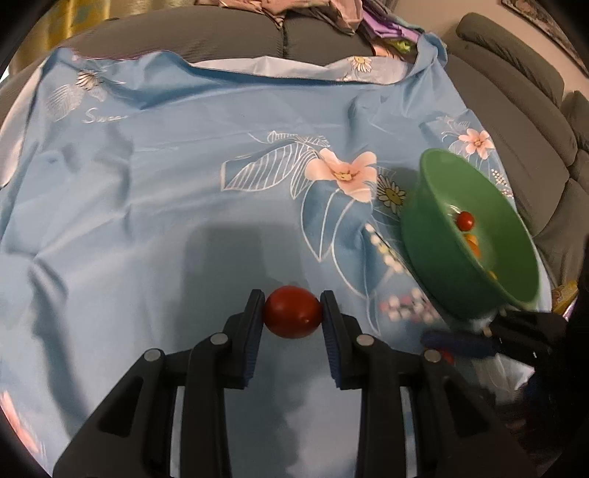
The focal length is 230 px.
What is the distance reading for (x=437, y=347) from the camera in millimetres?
115

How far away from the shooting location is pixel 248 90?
35.1cm

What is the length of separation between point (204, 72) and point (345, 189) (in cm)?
34.0

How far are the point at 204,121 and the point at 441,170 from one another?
32.1 cm

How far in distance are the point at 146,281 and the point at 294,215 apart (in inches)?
5.35

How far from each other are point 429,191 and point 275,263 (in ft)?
0.444

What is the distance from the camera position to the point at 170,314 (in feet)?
0.442

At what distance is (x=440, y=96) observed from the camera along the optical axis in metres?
0.474

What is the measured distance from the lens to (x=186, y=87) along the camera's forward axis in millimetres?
295

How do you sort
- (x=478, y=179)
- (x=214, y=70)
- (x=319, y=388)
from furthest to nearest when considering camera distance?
(x=214, y=70) → (x=478, y=179) → (x=319, y=388)

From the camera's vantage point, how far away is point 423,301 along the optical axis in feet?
0.471

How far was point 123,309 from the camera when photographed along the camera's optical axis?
125 mm

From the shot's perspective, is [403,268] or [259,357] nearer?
[259,357]

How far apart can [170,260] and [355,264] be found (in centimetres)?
14.7

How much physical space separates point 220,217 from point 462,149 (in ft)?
2.078

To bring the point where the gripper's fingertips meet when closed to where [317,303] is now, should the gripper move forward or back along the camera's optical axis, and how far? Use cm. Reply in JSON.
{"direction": "back", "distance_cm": 2.1}

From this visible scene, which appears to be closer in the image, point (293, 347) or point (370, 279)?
point (293, 347)

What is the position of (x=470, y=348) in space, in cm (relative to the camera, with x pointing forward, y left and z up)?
(10.1, -11.3, -7.0)

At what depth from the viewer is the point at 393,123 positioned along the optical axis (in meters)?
0.416

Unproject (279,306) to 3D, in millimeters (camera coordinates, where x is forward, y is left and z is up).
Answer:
(105, 8, -31)

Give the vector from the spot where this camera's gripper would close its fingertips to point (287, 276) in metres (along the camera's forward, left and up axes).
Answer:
(0.041, 0.006, 0.007)

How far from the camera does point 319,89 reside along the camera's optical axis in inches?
15.95

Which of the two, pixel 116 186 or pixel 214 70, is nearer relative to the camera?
pixel 116 186

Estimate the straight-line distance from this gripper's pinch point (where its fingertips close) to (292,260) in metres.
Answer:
0.053

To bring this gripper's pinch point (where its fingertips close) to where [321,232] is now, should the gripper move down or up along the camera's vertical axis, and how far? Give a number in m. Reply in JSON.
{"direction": "up", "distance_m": 0.042}

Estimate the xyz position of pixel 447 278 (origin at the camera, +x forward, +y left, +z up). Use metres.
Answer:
(0.151, -0.123, -0.031)

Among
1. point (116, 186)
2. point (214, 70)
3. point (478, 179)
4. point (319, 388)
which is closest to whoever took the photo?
point (319, 388)
